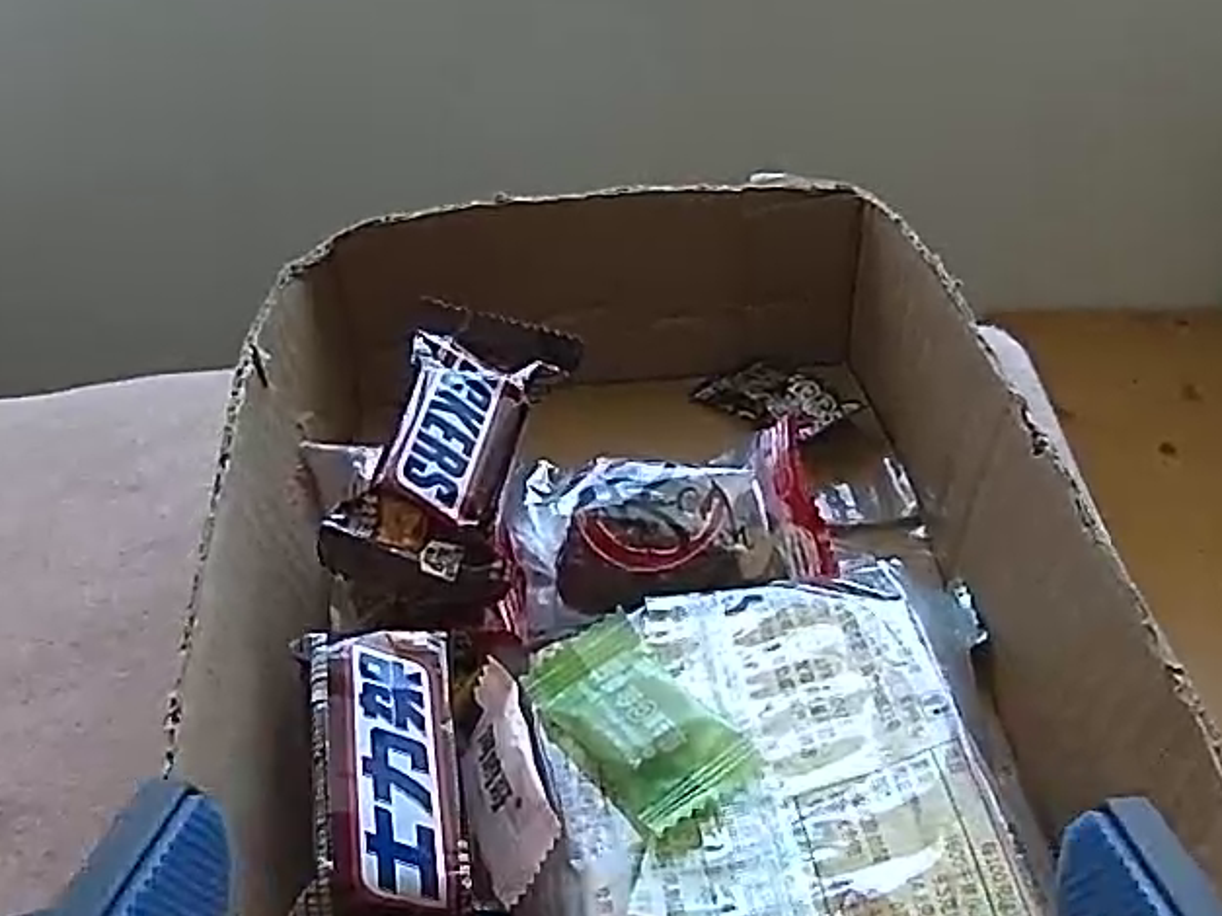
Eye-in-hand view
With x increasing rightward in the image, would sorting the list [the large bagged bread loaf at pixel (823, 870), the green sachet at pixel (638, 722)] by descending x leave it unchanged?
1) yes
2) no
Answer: 1)
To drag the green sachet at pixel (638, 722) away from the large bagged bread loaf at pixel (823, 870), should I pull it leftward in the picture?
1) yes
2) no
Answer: 1)
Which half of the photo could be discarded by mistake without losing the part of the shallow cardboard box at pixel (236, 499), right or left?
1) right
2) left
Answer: 1)
